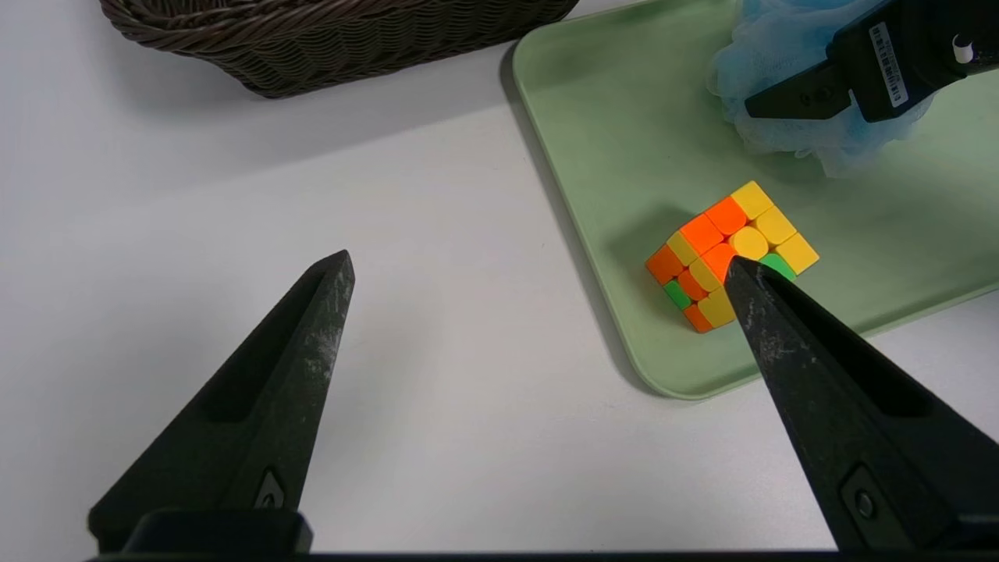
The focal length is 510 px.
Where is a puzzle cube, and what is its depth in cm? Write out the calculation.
Location: (744, 229)
Endpoints: (670, 299), (787, 219)
Size in pixels = √((787 − 670)² + (299 − 219)²) = 142 px
Actual size ≈ 7.5 cm
Depth = focal length × actual size ÷ size in pixels = 510 × 7.5 ÷ 142 = 26.9 cm
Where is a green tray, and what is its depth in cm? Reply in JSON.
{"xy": [650, 158], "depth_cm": 33.6}
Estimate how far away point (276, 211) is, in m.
0.317
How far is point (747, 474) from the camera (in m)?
0.283
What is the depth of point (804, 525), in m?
0.276
